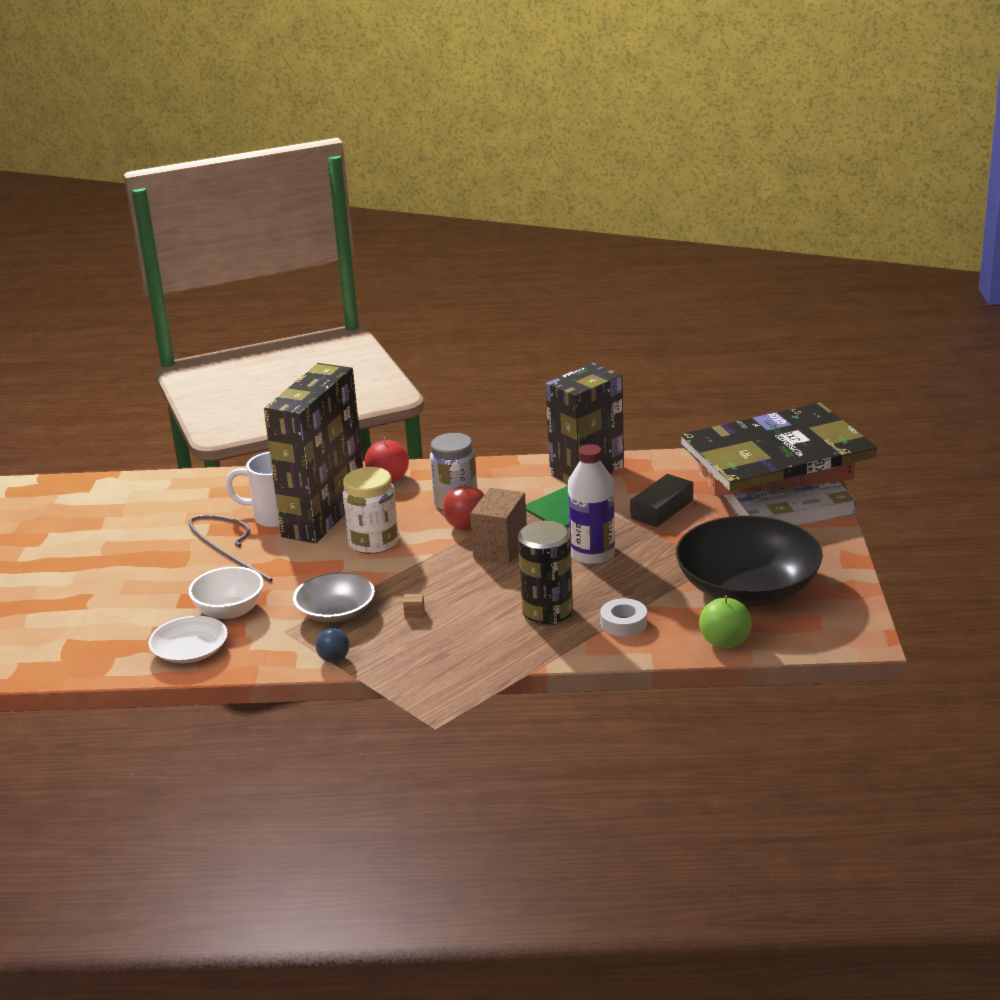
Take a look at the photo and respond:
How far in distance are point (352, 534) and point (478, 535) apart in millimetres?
180

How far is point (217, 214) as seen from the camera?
318.3 centimetres

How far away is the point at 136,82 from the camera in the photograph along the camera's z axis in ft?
18.18

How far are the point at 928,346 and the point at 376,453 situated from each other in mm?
2227

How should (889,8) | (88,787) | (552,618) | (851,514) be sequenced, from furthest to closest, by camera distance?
(889,8), (88,787), (851,514), (552,618)

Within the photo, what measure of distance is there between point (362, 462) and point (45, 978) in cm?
90.6

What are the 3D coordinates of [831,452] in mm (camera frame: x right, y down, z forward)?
(467, -67, 2339)

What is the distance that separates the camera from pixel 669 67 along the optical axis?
15.598 feet

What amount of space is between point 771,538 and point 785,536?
20mm

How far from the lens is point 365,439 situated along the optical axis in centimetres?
350.4

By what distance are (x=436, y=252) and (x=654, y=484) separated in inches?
109.02

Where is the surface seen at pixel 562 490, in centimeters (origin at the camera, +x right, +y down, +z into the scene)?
(9.1, -1.4, 243.2)

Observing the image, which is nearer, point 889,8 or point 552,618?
point 552,618

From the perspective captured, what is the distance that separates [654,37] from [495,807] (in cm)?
272.0

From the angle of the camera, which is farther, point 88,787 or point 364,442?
point 364,442

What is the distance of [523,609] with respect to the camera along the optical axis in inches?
84.35

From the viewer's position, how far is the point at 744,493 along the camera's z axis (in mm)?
2356

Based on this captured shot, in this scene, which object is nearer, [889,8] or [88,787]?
[88,787]

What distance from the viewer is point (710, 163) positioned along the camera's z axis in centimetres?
484.1

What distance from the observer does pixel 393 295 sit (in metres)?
4.74

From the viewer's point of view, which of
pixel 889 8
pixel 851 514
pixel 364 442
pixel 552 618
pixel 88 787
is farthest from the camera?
pixel 889 8

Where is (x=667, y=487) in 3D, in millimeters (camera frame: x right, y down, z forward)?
(239, -18, 2371)

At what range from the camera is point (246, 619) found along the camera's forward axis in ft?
7.17
